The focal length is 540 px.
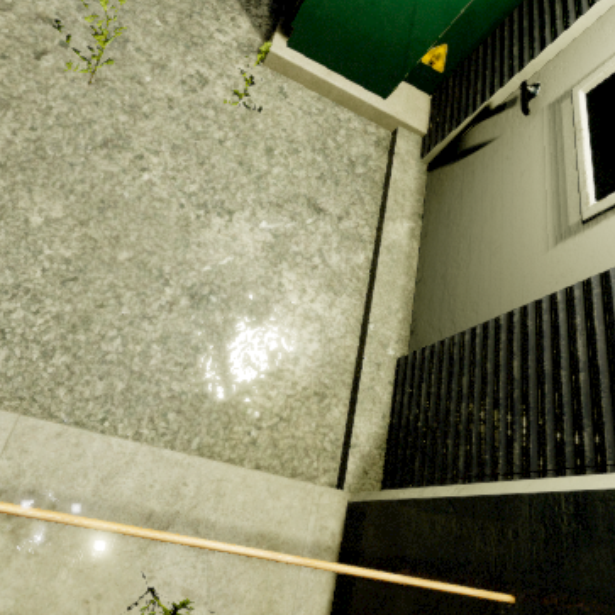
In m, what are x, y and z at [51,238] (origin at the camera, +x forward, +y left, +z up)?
(2.68, 1.20, 0.35)

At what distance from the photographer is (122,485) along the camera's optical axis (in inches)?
93.8

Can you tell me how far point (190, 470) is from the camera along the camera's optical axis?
2500 millimetres

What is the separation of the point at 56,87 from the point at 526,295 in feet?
8.66

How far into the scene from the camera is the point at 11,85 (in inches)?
111

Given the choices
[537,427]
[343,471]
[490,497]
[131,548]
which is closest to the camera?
[490,497]

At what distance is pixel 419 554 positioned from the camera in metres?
2.12

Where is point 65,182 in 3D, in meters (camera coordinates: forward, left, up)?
(2.79, 1.20, 0.64)

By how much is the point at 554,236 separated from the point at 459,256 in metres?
0.72

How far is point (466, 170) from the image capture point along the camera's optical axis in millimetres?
3247

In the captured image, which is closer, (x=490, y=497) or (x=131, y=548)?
(x=490, y=497)

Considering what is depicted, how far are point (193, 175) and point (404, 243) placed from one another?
137 centimetres

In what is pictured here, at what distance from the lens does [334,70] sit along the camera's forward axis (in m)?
3.58

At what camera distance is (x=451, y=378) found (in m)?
2.62

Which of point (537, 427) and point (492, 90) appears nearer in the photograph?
point (537, 427)

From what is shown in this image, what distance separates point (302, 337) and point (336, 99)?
69.5 inches

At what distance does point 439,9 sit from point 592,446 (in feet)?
8.34

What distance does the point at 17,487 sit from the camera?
2.24 m

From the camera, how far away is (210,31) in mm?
3453

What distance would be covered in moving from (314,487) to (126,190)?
178 centimetres

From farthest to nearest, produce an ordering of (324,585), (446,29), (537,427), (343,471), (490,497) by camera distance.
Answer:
(446,29)
(343,471)
(324,585)
(537,427)
(490,497)

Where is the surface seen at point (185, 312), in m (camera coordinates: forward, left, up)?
(2.84, 0.61, -0.01)

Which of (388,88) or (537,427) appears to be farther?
(388,88)
